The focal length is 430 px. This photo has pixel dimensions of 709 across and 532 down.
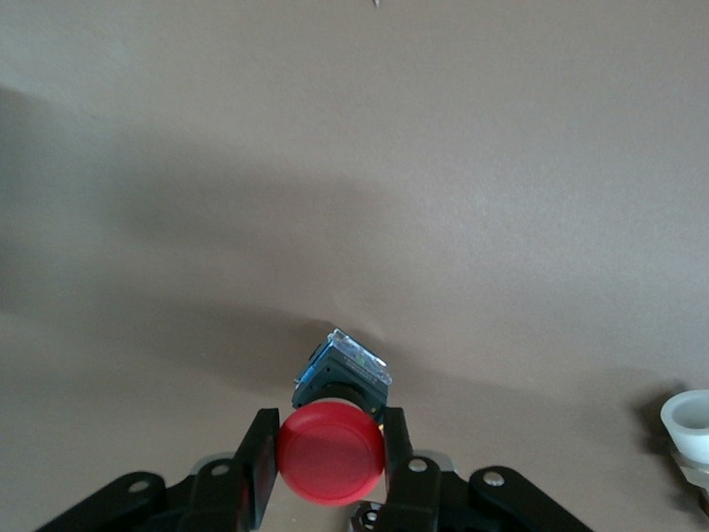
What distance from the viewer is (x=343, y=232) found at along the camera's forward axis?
22.0 cm

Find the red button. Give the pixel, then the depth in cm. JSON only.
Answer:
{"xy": [330, 452], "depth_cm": 14.0}

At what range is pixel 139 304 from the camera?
22.6 cm

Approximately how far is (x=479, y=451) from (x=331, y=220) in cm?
15.5

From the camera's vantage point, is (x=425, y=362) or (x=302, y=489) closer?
(x=302, y=489)

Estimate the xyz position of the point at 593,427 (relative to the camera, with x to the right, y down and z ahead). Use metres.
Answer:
(0.133, 0.089, 0.241)

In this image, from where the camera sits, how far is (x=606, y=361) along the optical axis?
0.234 meters

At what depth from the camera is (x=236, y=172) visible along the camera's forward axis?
214mm

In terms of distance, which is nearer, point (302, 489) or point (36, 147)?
point (302, 489)

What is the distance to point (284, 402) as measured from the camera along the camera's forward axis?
0.237 metres

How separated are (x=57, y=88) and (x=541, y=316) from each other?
269 mm

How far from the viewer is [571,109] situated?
0.690ft

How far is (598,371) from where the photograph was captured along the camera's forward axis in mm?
235

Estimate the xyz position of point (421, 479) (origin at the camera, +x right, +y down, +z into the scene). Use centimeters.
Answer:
(1.6, 5.4, 11.1)

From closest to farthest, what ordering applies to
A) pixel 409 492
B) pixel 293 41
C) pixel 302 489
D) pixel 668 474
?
pixel 409 492, pixel 302 489, pixel 293 41, pixel 668 474

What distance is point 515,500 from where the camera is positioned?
10.0 cm

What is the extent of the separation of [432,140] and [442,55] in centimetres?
3.9

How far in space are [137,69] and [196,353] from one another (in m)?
0.145
